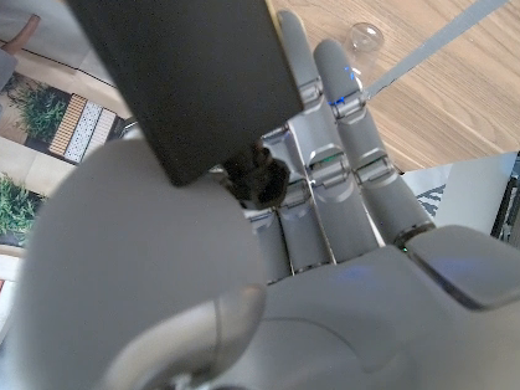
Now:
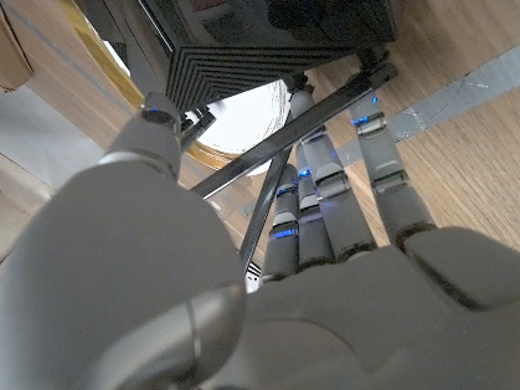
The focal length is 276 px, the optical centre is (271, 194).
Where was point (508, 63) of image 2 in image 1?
out of view
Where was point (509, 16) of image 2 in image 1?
out of view
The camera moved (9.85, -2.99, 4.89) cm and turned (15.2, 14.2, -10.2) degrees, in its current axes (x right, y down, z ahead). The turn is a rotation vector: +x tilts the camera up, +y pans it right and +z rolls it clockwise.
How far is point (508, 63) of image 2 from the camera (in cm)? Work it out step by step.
Match in image 1: out of view, so can't triangulate
Depth by eye ≈ 13.4 cm
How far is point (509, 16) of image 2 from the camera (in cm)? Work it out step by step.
Match in image 1: out of view, so can't triangulate
Depth by eye ≈ 12.2 cm
